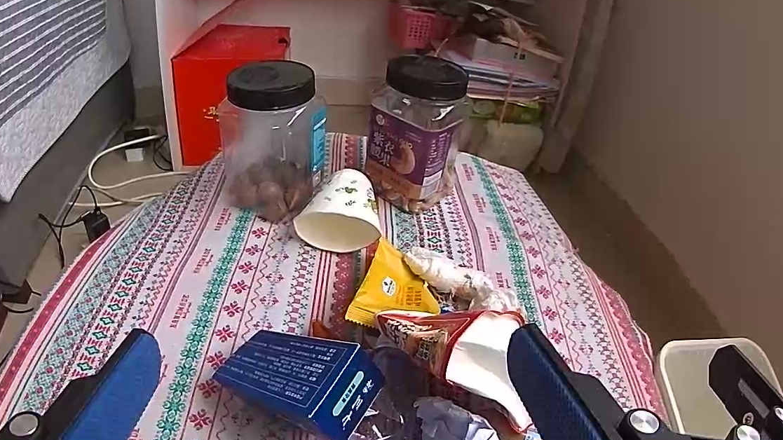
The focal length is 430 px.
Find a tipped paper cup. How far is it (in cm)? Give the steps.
Location: (338, 214)
Endpoints: (317, 248), (372, 188)
Apparent span = √((372 − 317)² + (248 − 188)²) = 81 px
True span ≈ 8.6 cm
Distance = focal length × true span ÷ apparent span = 430 × 8.6 ÷ 81 = 45.7 cm
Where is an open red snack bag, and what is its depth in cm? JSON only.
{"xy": [441, 345], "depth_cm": 24.2}
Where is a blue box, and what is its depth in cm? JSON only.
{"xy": [304, 380], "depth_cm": 24.7}
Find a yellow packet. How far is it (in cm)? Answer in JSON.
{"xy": [387, 285], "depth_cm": 37.3}
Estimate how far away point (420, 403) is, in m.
0.271
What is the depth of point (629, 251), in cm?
86.7
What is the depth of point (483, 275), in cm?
40.3
